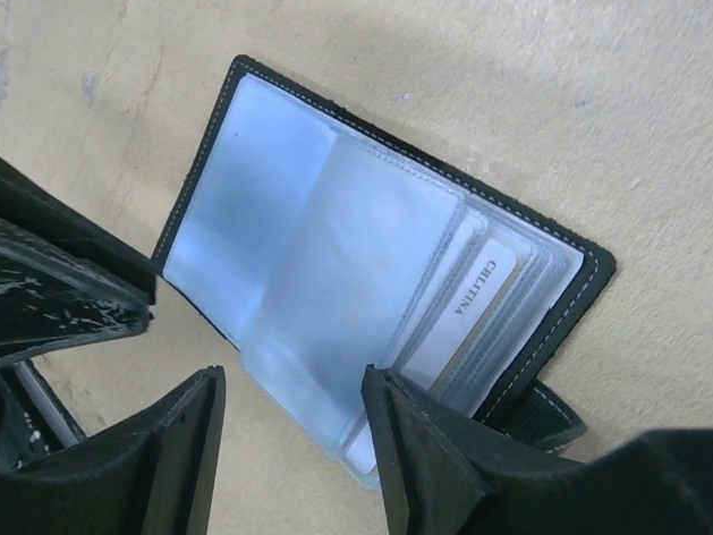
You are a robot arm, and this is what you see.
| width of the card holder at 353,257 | 101 millimetres |
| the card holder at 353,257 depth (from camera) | 162 millimetres |
